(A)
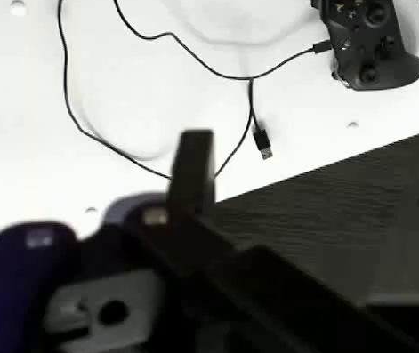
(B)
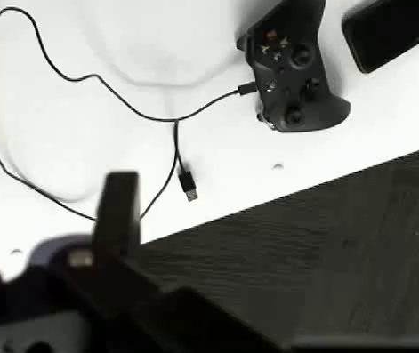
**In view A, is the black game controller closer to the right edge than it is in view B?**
yes

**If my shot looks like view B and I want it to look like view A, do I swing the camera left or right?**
left

